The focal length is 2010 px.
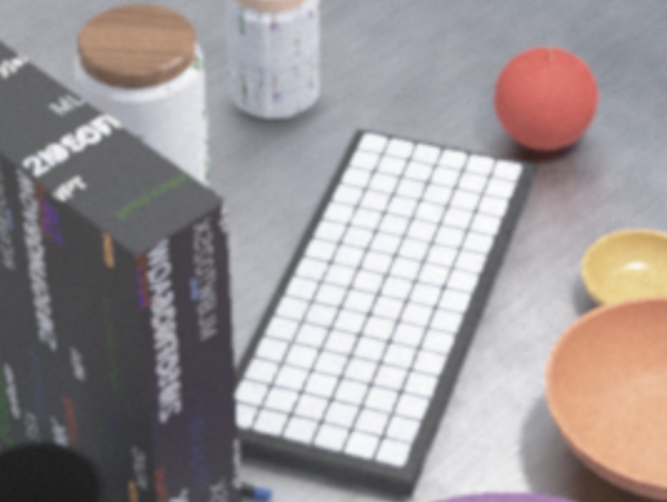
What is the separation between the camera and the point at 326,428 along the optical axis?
1.190 meters

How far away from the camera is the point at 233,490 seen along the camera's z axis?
42.59 inches

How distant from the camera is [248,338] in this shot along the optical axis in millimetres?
1269

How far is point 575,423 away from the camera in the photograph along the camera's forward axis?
3.922 ft
